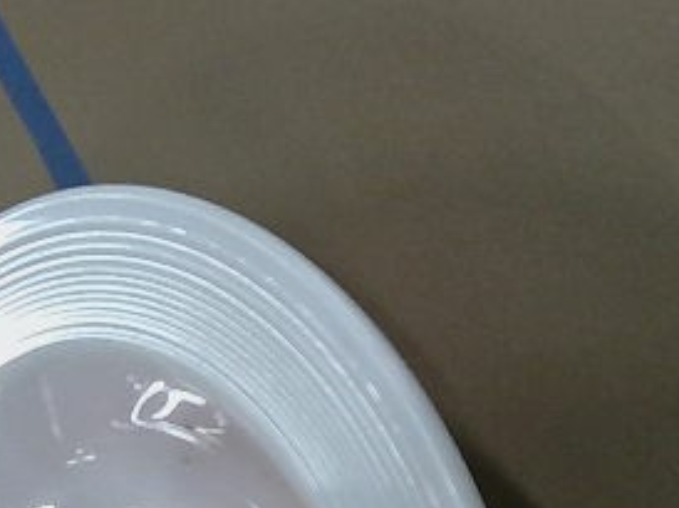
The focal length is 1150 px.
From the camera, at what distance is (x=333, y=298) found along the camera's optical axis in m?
0.17

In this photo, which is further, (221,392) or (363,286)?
(363,286)

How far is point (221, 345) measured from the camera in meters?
0.19

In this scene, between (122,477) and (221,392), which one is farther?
(122,477)

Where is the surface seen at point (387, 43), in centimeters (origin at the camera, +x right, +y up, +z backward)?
(1.0, 4.1, -22.5)

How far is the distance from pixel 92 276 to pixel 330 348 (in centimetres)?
6.2

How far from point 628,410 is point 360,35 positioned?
95 mm

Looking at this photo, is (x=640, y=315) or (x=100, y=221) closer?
(x=640, y=315)

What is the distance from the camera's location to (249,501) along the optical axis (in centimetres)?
20.3

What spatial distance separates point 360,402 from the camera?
0.538 ft

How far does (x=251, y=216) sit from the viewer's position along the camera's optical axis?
243 millimetres

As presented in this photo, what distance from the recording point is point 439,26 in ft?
0.71

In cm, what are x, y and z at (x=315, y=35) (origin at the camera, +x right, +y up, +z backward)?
(-0.5, 4.5, -23.8)

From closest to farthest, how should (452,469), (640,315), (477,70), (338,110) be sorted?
(452,469)
(640,315)
(477,70)
(338,110)

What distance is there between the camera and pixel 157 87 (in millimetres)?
270

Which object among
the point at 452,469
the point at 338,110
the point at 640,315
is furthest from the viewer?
the point at 338,110

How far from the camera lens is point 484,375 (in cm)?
19.8

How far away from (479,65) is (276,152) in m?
0.05

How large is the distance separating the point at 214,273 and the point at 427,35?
6.5 cm

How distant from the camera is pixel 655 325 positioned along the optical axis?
0.18 m

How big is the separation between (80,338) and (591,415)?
0.09 meters

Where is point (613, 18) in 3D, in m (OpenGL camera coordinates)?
(0.046, 0.040, -0.193)
